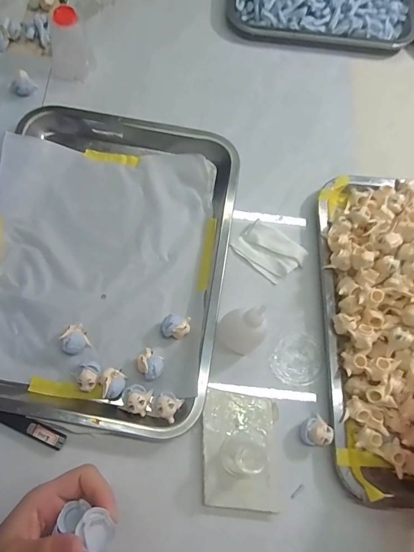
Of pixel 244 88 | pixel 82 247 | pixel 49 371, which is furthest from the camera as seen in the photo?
pixel 244 88

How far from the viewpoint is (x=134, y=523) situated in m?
0.291

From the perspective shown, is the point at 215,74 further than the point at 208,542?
Yes

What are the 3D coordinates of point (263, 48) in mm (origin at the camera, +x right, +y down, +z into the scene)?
(71, -306, 553)

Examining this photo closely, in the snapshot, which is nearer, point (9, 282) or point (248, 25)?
point (9, 282)

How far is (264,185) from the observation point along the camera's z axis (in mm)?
464

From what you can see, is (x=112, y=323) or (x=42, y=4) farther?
(x=42, y=4)

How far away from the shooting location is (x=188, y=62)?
539 millimetres

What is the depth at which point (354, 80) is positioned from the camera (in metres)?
0.535

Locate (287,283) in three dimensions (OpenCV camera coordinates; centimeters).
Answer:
(8.6, 1.2, 41.2)

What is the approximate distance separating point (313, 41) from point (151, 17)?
228mm

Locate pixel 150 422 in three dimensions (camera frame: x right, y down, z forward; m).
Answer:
(-0.055, 0.139, 0.320)

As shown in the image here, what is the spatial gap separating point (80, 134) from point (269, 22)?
0.309 metres

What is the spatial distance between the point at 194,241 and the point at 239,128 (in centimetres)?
18.6

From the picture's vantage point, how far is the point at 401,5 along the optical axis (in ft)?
1.959

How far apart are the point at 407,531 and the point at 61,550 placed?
315mm

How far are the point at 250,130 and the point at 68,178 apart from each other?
9.53 inches

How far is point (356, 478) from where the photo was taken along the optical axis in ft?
1.078

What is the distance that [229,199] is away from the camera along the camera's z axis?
42.2cm

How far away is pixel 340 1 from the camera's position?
560mm

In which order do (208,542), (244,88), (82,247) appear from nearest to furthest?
(208,542)
(82,247)
(244,88)

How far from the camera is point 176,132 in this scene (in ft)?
1.510

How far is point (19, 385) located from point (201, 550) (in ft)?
0.743
